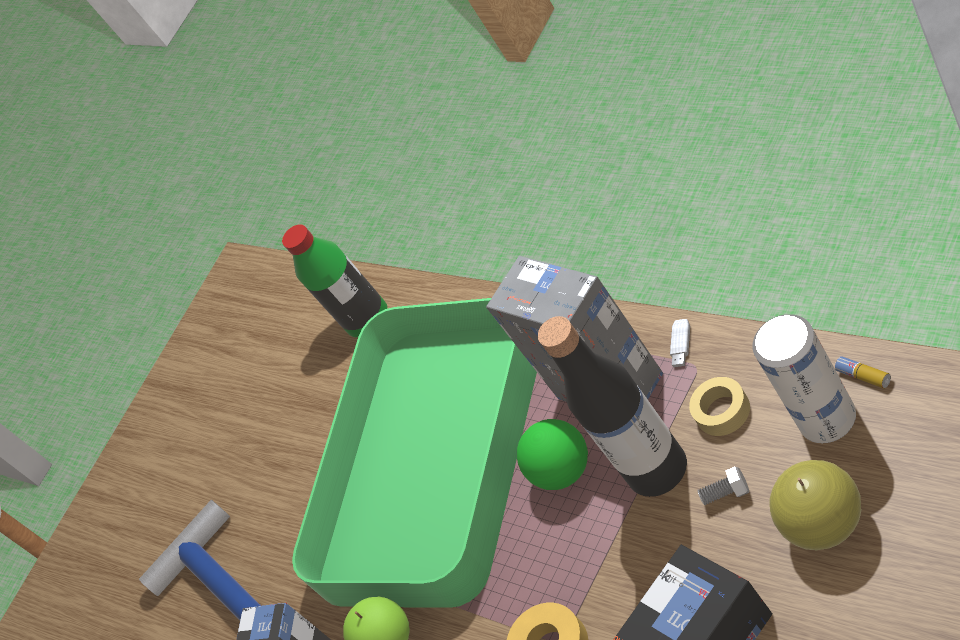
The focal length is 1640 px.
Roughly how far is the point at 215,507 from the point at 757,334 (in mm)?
635

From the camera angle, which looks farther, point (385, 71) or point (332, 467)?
point (385, 71)

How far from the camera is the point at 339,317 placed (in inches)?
69.80

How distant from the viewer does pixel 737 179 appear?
2.74 meters

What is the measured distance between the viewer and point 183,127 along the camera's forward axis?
11.645ft

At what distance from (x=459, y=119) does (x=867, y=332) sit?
1.02 meters

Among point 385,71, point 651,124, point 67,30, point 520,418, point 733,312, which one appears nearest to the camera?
point 520,418

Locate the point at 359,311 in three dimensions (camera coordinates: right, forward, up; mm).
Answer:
(-130, 1768, 9)

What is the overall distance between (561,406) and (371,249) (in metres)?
1.48

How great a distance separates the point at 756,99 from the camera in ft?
9.26

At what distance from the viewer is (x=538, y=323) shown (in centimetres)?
146.7

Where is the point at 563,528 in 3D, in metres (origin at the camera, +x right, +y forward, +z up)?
(0.078, 1.531, -0.194)

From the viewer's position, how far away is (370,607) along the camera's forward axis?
151.1cm

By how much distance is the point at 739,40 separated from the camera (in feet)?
9.60

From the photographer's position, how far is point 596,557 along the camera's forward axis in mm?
1496

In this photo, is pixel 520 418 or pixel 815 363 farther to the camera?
pixel 520 418

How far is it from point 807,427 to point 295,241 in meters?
0.57
